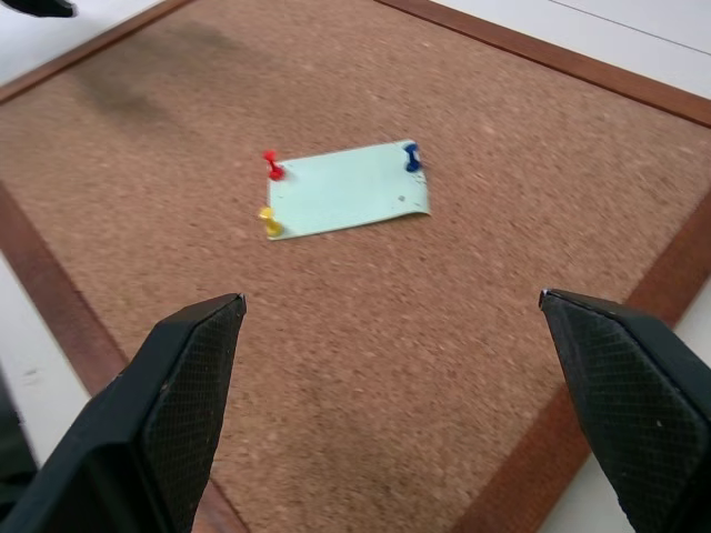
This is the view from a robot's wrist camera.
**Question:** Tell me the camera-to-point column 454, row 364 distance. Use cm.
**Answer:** 16 cm.

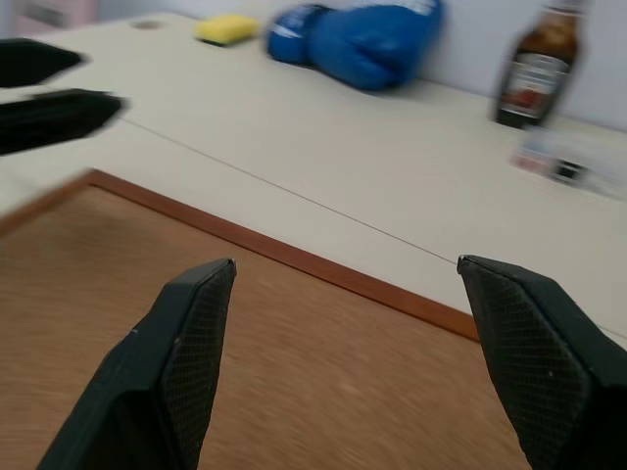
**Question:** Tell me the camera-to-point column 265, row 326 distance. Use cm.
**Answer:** 22 cm.

